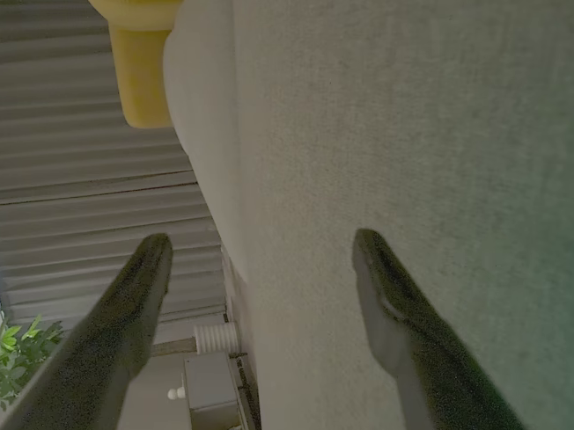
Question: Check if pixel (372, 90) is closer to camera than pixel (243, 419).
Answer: yes

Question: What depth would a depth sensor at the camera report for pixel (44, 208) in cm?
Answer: 358 cm

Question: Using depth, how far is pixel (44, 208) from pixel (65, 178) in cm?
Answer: 33 cm

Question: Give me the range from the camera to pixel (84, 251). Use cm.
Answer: 379 cm

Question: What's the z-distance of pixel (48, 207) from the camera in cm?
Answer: 359 cm

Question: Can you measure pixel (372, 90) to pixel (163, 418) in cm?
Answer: 348 cm

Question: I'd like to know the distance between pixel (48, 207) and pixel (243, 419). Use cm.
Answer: 238 cm

